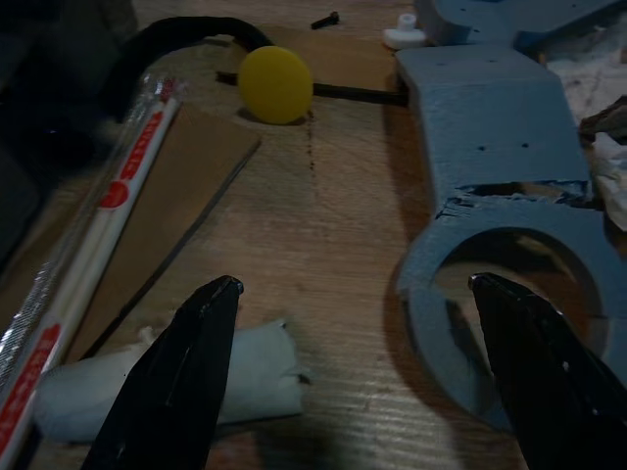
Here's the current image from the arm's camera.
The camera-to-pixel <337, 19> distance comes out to 22.8 centimeters.
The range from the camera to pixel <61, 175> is 16.2 centimeters.
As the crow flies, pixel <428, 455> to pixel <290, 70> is 14.6 centimeters.
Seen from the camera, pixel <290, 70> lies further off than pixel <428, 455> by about 4.9 centimeters.
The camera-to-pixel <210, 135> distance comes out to 17.4 centimeters.
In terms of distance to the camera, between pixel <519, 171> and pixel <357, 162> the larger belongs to pixel <357, 162>.
